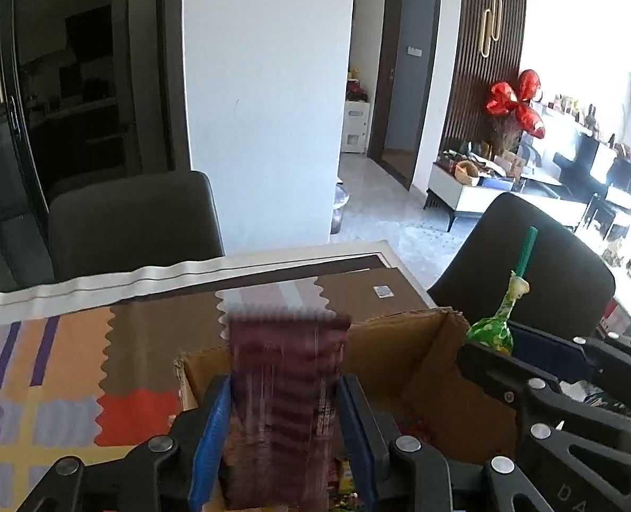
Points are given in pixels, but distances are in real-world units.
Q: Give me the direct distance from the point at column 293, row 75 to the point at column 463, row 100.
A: 162.5 cm
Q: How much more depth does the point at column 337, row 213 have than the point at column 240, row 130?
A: 84.9 cm
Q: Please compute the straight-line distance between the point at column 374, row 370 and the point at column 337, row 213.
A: 173.8 cm
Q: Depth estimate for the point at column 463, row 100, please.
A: 206.1 cm
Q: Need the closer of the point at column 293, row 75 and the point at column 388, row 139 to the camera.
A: The point at column 293, row 75
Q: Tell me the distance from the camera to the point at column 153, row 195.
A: 57.6 cm
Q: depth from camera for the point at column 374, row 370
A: 29.0 cm
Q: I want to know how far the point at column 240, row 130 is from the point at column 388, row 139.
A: 263.2 cm
